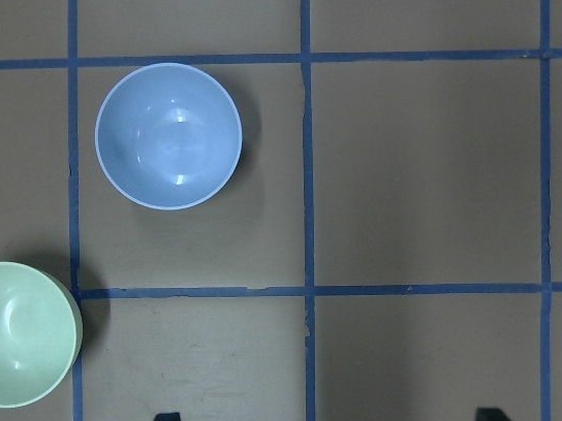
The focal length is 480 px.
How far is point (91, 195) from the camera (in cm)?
49.5
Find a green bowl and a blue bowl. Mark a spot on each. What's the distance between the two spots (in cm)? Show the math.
Green bowl: at (18, 317), depth ≈ 49.1 cm
Blue bowl: at (168, 124), depth ≈ 48.7 cm
Offset across the image ≈ 25.1 cm
Depth offset = 49.1 - 48.7 = 0.4 cm
Straight-line distance = √(offset across the image² + depth offset²) = √(25.1² + 0.4²) = 25.1 cm
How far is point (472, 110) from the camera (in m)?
0.488
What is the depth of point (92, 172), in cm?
49.5
